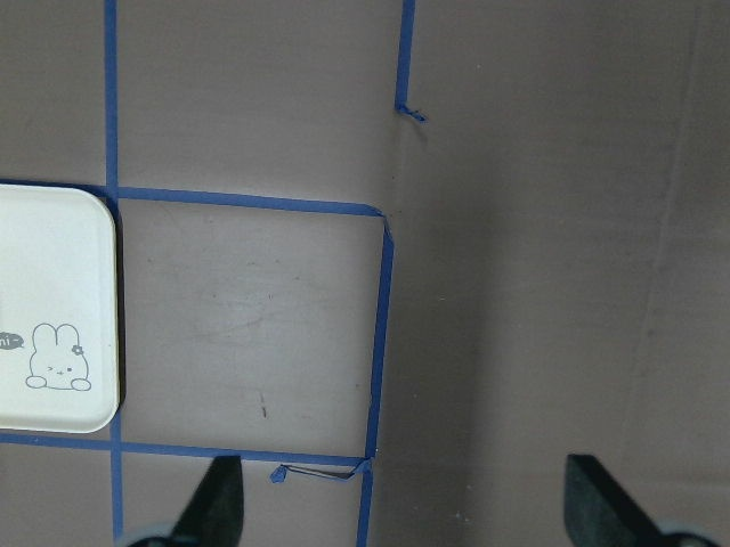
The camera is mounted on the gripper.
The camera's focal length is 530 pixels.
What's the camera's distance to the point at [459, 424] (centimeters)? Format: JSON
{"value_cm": 49.8}
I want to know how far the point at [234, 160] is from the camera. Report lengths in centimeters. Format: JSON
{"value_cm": 44.8}
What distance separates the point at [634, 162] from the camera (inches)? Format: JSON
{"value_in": 17.8}
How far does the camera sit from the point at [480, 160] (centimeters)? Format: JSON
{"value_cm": 44.9}
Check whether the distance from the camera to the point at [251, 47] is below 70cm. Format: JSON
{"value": true}
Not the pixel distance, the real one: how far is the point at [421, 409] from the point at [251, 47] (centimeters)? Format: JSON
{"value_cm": 35.1}
